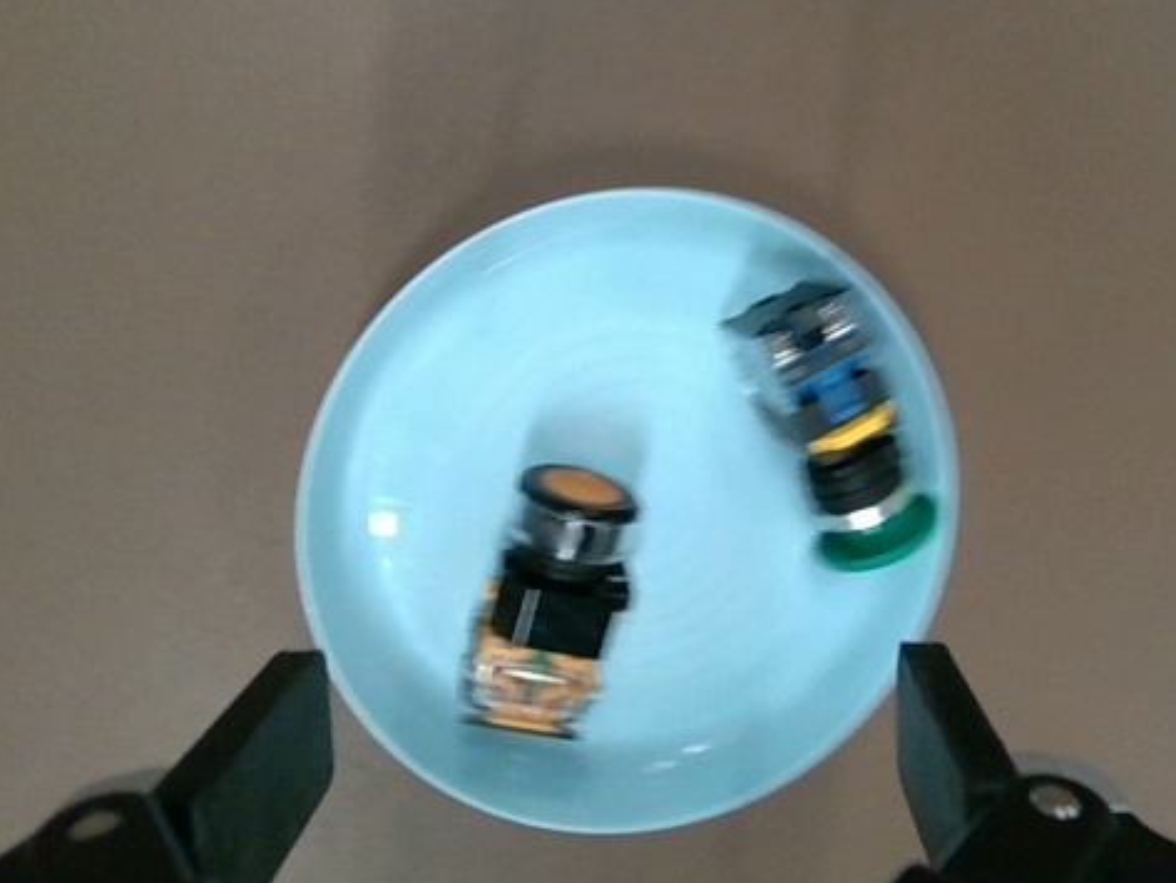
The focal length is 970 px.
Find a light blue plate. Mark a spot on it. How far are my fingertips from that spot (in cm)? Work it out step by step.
Where the fingertips would meet: at (618, 666), depth ≈ 16.4 cm
Light blue plate: at (558, 339), depth ≈ 27.4 cm
Ahead = object depth - fingertip depth = 27.4 - 16.4 = 11.0 cm
Right of the fingertips ≈ -2.4 cm
Down from the fingertips ≈ -5.2 cm
Total distance = √(ahead² + right² + down²) = √(11.0² + (-2.4)² + (-5.2)²) = 12.4 cm
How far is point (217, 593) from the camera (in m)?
0.266
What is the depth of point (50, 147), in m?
0.247
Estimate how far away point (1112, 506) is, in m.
0.318
